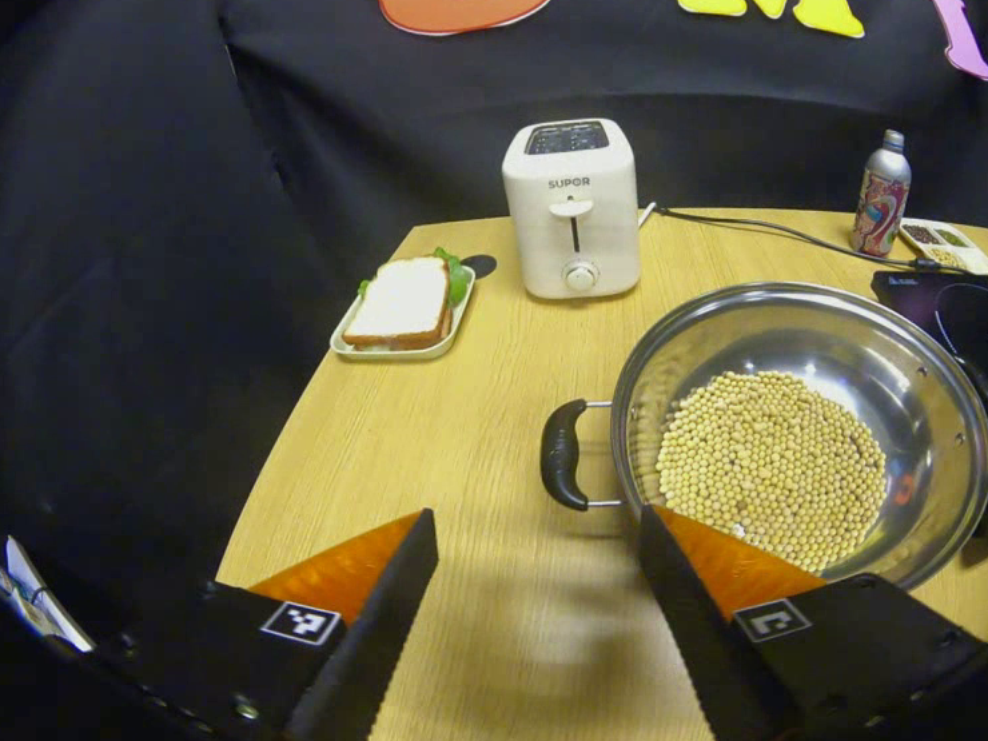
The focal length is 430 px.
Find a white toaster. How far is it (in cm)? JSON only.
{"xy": [569, 174], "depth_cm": 32.4}
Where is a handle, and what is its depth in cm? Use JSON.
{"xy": [557, 430], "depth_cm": 23.1}
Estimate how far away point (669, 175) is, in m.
0.560
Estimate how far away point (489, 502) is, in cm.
25.9
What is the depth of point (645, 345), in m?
0.255
